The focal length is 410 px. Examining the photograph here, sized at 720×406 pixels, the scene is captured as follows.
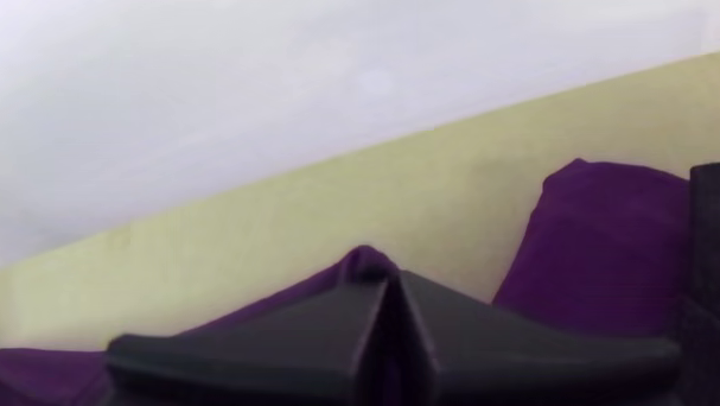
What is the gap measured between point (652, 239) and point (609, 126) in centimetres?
11.8

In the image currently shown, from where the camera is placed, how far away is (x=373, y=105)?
400mm

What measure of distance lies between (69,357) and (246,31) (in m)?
0.32

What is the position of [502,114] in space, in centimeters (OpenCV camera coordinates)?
(9.1, -5.7, 24.8)

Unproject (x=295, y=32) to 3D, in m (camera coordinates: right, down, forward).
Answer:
(-0.055, -0.139, 0.313)

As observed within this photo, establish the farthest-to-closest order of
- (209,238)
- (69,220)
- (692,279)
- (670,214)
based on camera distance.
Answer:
(69,220)
(209,238)
(670,214)
(692,279)

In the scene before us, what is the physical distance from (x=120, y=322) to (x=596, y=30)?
0.51 metres

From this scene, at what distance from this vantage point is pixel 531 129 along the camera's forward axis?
0.24 metres

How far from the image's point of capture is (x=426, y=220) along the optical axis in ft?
0.77

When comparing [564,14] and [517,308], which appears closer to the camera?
[517,308]

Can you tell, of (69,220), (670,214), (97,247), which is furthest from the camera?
(69,220)

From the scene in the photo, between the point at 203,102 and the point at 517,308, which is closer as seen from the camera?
the point at 517,308

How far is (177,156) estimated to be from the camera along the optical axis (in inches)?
16.74

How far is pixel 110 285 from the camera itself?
0.30 metres

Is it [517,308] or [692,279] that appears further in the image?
[517,308]

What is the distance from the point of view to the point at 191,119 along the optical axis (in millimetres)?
382

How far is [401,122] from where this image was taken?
428 mm

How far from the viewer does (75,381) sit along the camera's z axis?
258 millimetres

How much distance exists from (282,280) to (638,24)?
41.3 cm

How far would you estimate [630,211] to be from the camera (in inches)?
5.55

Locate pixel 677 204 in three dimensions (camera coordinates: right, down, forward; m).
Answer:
(0.133, 0.003, 0.133)

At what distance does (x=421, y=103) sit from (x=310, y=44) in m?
0.14

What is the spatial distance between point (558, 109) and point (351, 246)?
157mm
